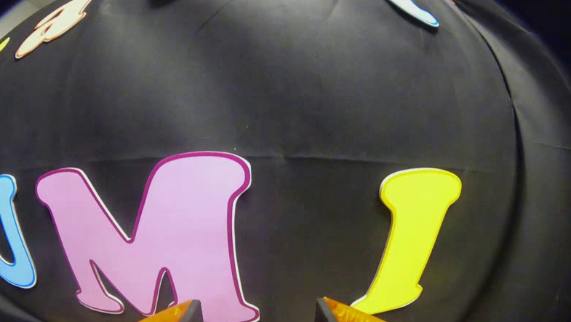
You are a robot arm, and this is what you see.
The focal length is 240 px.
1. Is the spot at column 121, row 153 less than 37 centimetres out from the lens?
Yes.
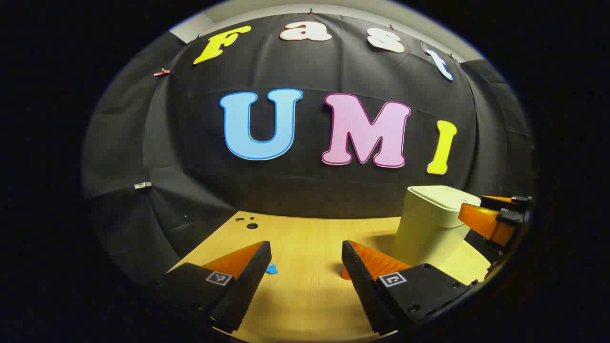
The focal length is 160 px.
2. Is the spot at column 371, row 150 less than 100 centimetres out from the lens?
Yes.
